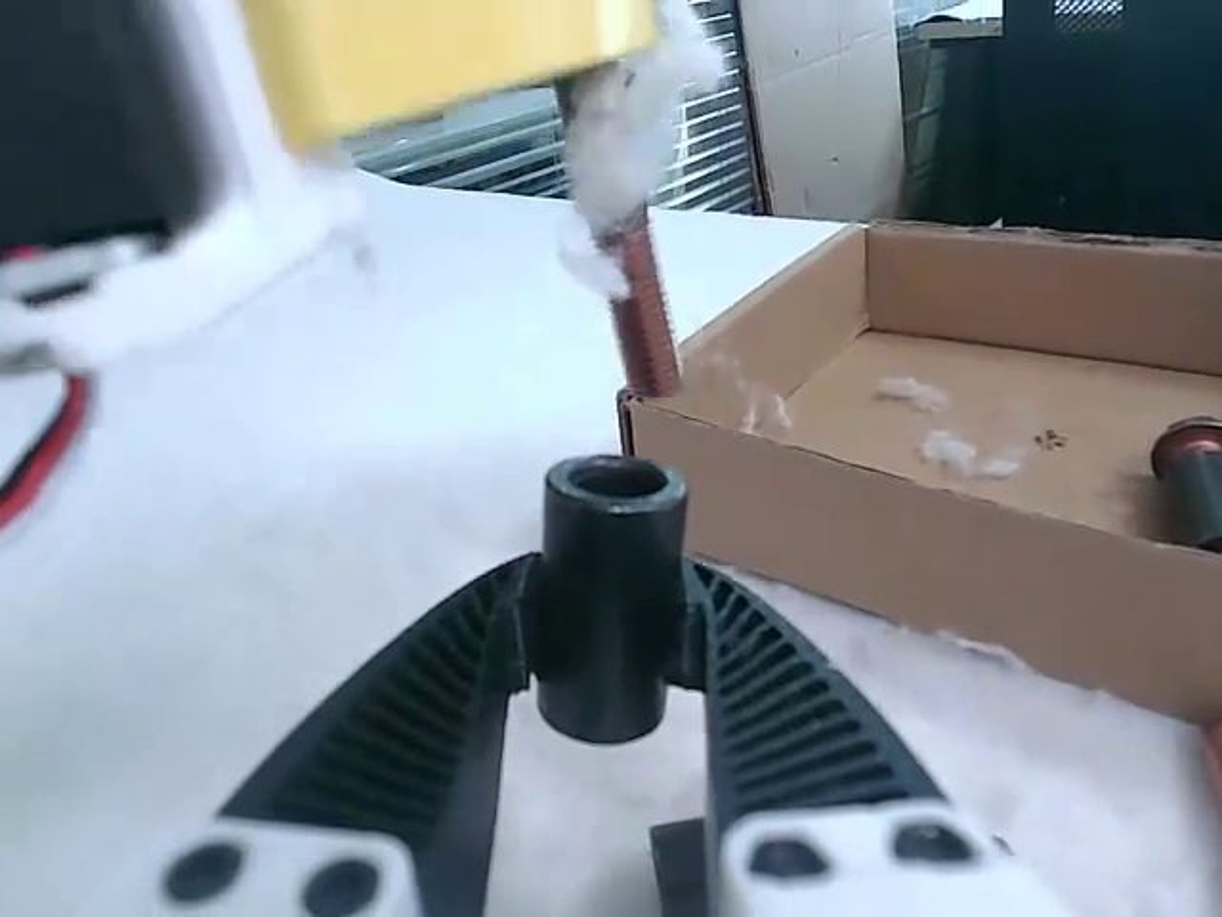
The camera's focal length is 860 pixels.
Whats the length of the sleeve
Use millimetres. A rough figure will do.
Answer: About 43 millimetres, I think.
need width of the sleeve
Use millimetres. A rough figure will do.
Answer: I'd say 22 millimetres.
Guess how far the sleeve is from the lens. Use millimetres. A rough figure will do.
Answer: Roughly 118 millimetres from the viewpoint.
